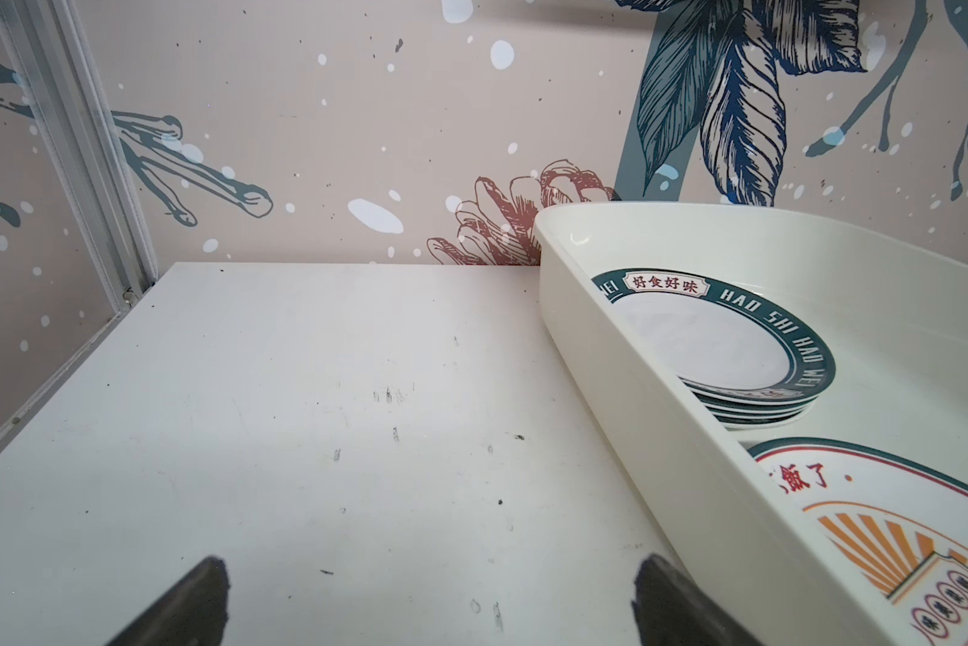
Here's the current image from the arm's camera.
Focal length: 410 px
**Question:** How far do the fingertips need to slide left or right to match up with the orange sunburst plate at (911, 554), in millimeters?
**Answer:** right by 243

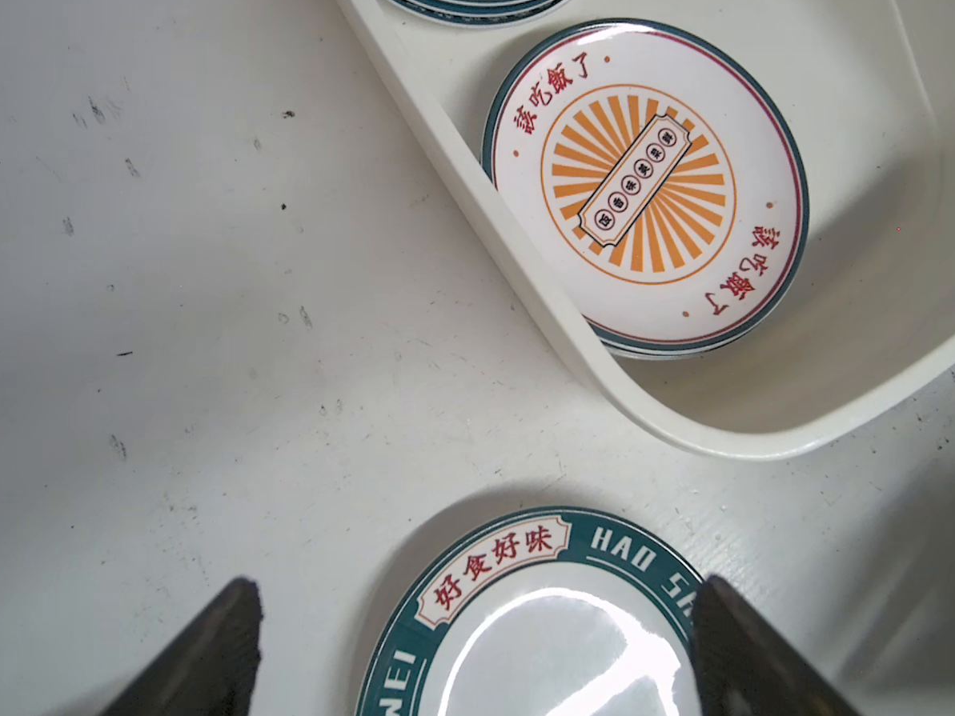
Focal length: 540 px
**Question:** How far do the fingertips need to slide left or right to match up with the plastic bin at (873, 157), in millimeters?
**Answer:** right by 257

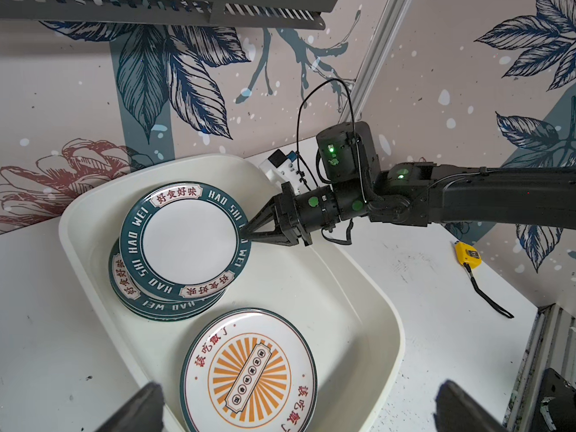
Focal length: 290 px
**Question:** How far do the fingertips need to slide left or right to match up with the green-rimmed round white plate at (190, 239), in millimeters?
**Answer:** left by 170

